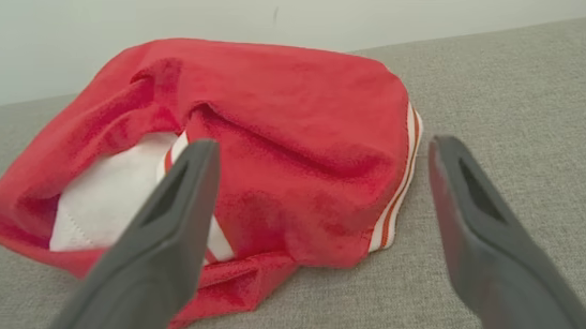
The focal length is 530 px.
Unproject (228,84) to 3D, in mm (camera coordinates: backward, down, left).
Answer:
(-233, -36, 28)

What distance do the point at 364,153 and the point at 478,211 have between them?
152mm

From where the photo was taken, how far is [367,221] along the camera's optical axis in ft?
0.790

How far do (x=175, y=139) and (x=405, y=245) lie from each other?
11.9 centimetres

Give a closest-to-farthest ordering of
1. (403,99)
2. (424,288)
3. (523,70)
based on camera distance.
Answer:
(424,288) → (403,99) → (523,70)

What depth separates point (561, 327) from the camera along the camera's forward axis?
0.068 meters

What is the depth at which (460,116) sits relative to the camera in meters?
0.330

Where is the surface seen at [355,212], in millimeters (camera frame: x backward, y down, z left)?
(-233, 21, -27)

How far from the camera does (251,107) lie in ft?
0.751

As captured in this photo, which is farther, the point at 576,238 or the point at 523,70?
the point at 523,70

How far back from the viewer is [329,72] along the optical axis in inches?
10.67

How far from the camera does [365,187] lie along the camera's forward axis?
0.787 ft

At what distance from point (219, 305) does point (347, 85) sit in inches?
4.77

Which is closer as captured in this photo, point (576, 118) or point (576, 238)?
point (576, 238)

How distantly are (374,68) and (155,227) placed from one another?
0.692 feet

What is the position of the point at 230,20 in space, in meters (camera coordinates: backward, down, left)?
(-0.638, -0.176, 0.077)

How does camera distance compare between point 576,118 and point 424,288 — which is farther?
point 576,118

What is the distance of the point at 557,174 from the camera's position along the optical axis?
0.269 metres

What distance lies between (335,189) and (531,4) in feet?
1.563

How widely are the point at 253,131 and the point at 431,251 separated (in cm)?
10.0

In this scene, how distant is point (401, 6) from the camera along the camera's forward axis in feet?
1.971

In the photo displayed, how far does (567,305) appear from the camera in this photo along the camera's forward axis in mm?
70

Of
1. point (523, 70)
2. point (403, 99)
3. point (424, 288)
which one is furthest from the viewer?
point (523, 70)
